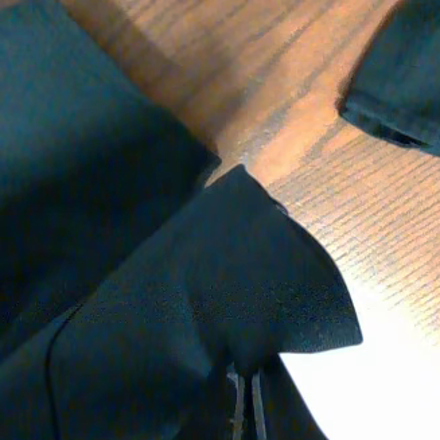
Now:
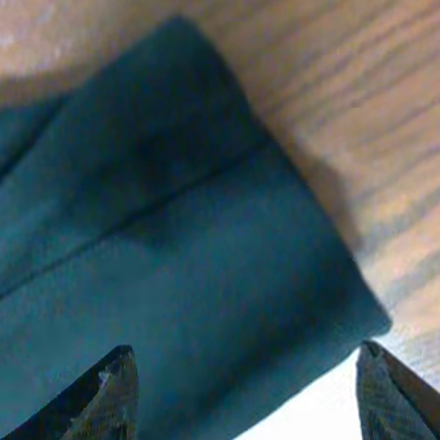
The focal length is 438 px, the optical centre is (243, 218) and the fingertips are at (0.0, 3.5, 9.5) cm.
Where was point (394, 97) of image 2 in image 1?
out of view
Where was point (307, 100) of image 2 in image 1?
[156, 9]
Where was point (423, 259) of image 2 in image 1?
[265, 120]
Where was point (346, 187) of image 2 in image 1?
[197, 72]
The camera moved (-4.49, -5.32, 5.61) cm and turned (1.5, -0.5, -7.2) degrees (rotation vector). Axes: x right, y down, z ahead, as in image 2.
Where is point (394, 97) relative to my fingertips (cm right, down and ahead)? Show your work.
Same point in image 1: out of view, so can't triangulate
Depth by eye ≈ 13.6 cm
Right of the camera = (x − centre x) × depth / focal length = (394 − 243) × 13.6 / 438 = 4.7 cm
Down from the camera = (y − centre y) × depth / focal length = (97 − 218) × 13.6 / 438 = -3.8 cm
Offset = (right, down, depth) − fingertips = (4.7, -3.8, 13.6) − (0.0, 3.5, 9.5) = (4.7, -7.3, 4.1) cm
Would the fingertips close on that exact spot? no
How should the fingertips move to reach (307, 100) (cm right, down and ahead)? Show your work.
Same point in image 1: (156, 9)
Lens distortion: small
Corrected for the turn = (156, 9) rotated by (-1.5, 0.5, 7.2) degrees = (187, 14)
Disparity in x = 187 − 307 = -120 px
Pixels from centre = 187 − 243 = -56 px
Depth = (focal length × move right − pixels from centre × move ahead) / disparity = (438 × (-4.49) − (-56) × 5.61) / (-120) = (-1966.62 − (-314.16)) / (-120) = -1652.46 / (-120) = 13.8 cm
Right of the camera = (x − centre x) × depth / focal length = (307 − 243) × 13.8 / 438 = 2.0 cm
Down from the camera = (y − centre y) × depth / focal length = (100 − 218) × 13.8 / 438 = -3.7 cm
Offset = (right, down, depth) − fingertips = (2.0, -3.7, 13.8) − (0.0, 3.5, 9.5) = (2.0, -7.2, 4.3) cm
Would the fingertips close on that exact spot? no
